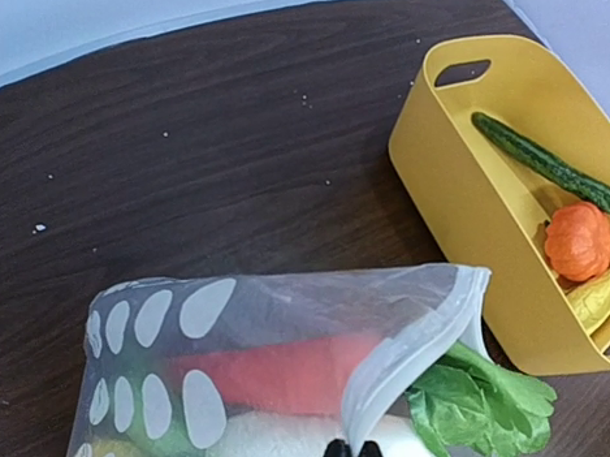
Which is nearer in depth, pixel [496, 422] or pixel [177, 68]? pixel [496, 422]
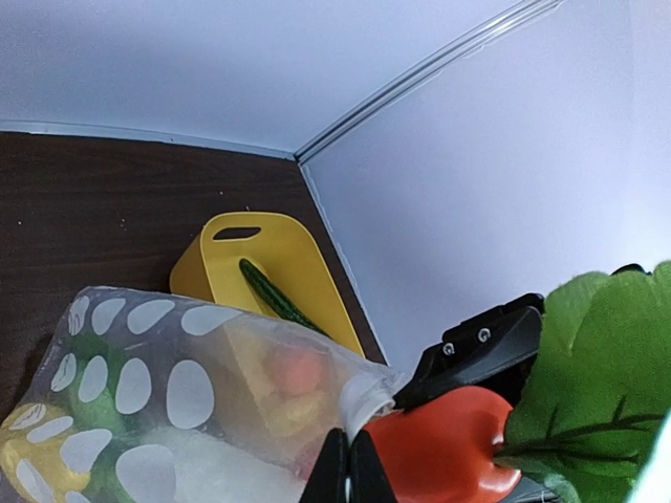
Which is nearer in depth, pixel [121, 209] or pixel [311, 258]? pixel [121, 209]
